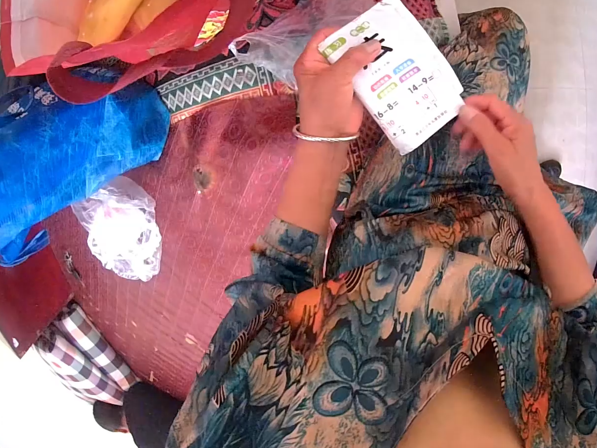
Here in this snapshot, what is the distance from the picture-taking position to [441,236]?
0.260m

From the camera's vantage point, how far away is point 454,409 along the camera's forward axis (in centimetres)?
13.8

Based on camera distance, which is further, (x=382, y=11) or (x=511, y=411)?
(x=382, y=11)

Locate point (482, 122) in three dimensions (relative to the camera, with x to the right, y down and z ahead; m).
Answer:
(0.170, -0.098, 0.236)

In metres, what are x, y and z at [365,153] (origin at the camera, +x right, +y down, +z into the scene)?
(0.094, -0.101, 0.419)

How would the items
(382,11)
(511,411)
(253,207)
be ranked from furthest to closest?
(253,207) → (382,11) → (511,411)

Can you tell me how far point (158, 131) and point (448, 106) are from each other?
1.527 feet

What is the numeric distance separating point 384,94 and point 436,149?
0.103m

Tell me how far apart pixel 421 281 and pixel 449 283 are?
2.5cm

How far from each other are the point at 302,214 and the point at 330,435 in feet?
0.694

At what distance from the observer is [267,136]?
0.444 m

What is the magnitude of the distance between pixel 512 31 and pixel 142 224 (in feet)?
2.334

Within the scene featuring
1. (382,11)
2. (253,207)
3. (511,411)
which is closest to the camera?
(511,411)

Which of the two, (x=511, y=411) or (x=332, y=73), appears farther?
(x=332, y=73)

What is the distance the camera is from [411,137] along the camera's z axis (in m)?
0.273

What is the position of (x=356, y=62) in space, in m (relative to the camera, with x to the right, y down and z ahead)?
(0.046, -0.143, 0.238)

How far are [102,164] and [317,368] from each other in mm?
442

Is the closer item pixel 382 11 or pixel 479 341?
pixel 479 341

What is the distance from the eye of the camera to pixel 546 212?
0.715 feet

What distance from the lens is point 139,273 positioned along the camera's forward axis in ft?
1.870

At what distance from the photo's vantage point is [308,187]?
0.966 feet

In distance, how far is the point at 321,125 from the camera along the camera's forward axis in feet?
0.862

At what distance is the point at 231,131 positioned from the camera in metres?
0.467
